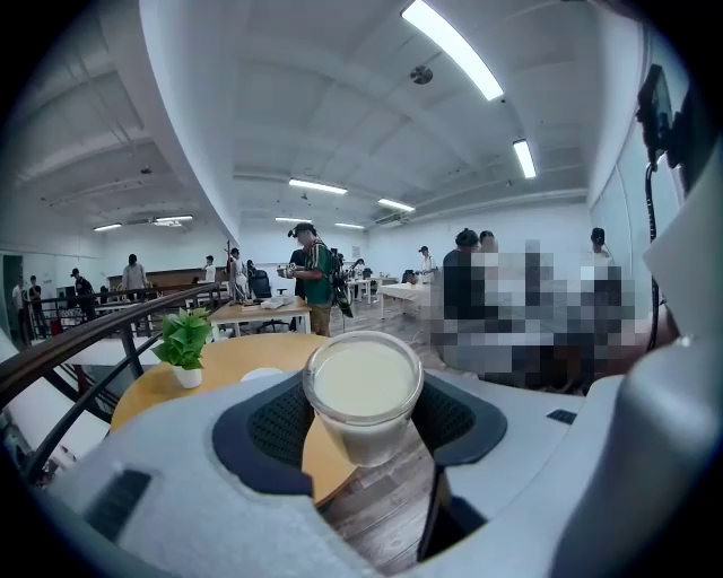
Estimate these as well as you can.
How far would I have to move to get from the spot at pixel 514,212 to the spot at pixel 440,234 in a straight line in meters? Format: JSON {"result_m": 2.34}
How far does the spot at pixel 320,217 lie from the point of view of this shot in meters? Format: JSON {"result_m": 6.06}
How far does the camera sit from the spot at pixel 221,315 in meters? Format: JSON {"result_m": 1.34}
